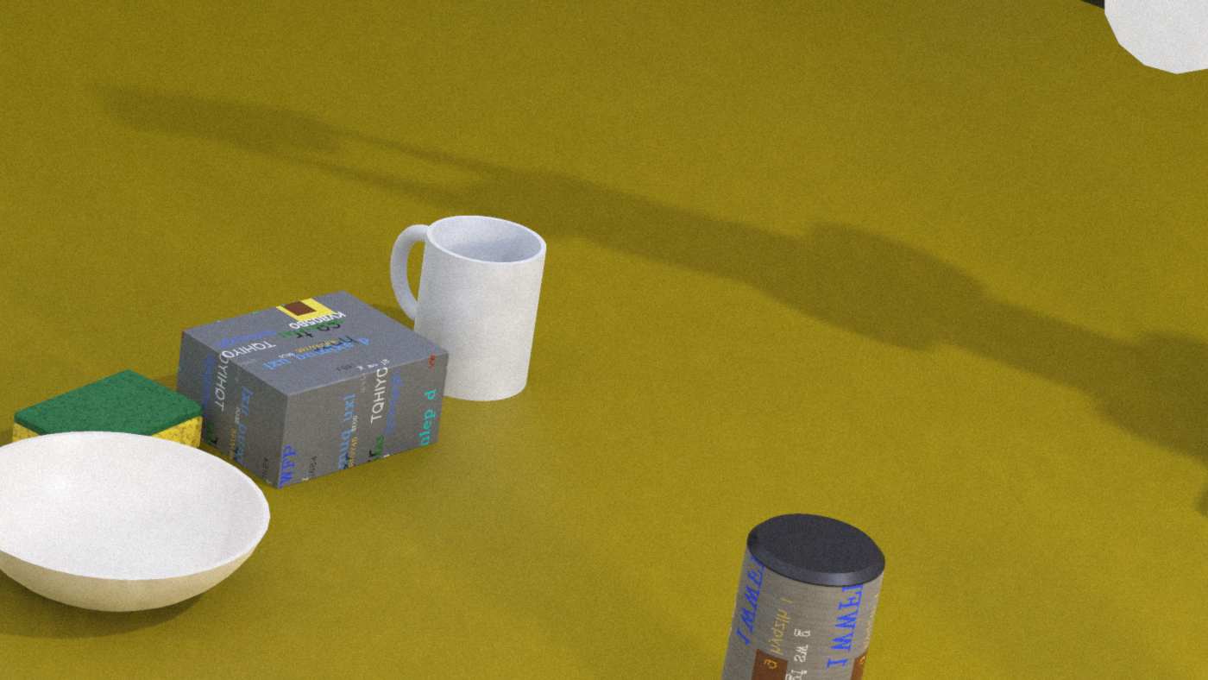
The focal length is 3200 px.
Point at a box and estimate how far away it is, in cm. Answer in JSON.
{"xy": [312, 387], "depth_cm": 172.8}
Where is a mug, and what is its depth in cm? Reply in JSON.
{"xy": [475, 299], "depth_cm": 184.9}
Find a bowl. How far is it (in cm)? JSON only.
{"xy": [122, 519], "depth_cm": 166.8}
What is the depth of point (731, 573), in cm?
172.7
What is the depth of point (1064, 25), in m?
2.705
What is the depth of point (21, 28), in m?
2.331
